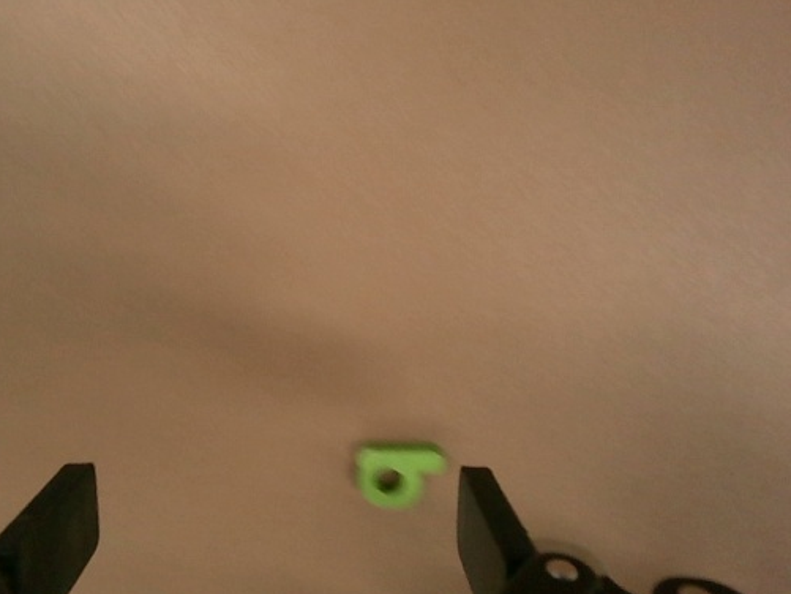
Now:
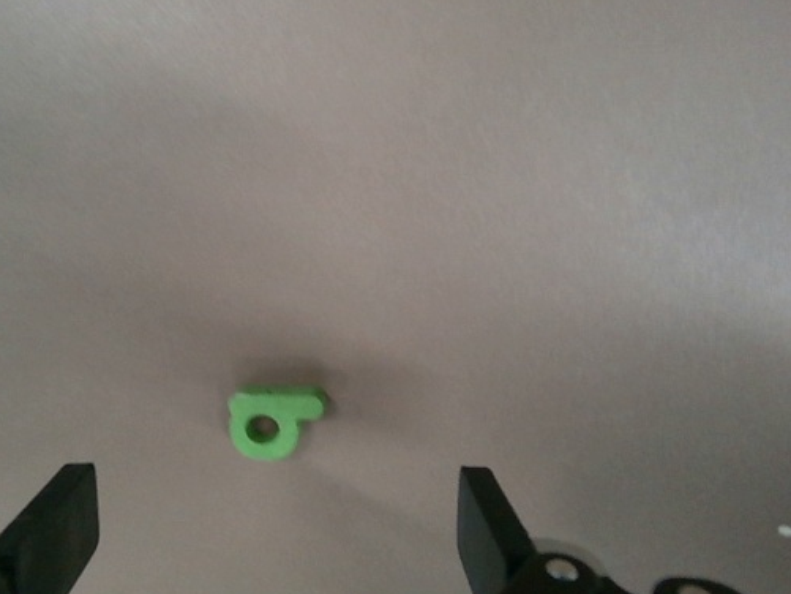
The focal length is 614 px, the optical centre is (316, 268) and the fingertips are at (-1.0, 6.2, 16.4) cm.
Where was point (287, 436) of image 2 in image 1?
[411, 487]
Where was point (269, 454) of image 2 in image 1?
[395, 503]
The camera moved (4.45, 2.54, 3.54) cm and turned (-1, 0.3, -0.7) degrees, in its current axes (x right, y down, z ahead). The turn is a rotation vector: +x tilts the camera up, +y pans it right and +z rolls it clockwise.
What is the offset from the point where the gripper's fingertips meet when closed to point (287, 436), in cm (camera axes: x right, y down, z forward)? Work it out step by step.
In image 1: (411, 487)
Lens distortion: small
Without the rotation = (411, 487) rotated by (1, -0.3, 0.7) degrees = (405, 476)
Parallax in x = 405 − 287 = 118 px
Pixels from centre = 405 − 316 = 89 px
Depth = (focal length × move right − pixels from centre × move ahead) ÷ parallax = (614 × 4.45 − 89 × 3.54) ÷ 118 = (2732.3 − 315.06) ÷ 118 = 2417.24 ÷ 118 = 20.5 cm
Right of the camera = (x − centre x) × depth ÷ focal length = (287 − 316) × 20.5 ÷ 614 = -1.0 cm
Down from the camera = (y − centre y) × depth ÷ focal length = (436 − 268) × 20.5 ÷ 614 = 5.6 cm
Offset = (right, down, depth) − fingertips = (-1.0, 5.6, 20.5) − (-1.0, 6.2, 16.4) = (0.0, -0.6, 4.1) cm
Is that point where the fingertips would close? no
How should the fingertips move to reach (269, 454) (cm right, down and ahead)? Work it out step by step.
In image 1: (395, 503)
Lens distortion: small
Without the rotation = (395, 503) rotated by (1, -0.3, 0.7) degrees = (388, 492)
Parallax in x = 388 − 269 = 119 px
Pixels from centre = 388 − 316 = 72 px
Depth = (focal length × move right − pixels from centre × move ahead) ÷ parallax = (614 × 4.45 − 72 × 3.54) ÷ 119 = (2732.3 − 254.88) ÷ 119 = 2477.42 ÷ 119 = 20.8 cm
Right of the camera = (x − centre x) × depth ÷ focal length = (269 − 316) × 20.8 ÷ 614 = -1.6 cm
Down from the camera = (y − centre y) × depth ÷ focal length = (454 − 268) × 20.8 ÷ 614 = 6.3 cm
Offset = (right, down, depth) − fingertips = (-1.6, 6.3, 20.8) − (-1.0, 6.2, 16.4) = (-0.6, 0.1, 4.4) cm
Is that point where the fingertips would close? no
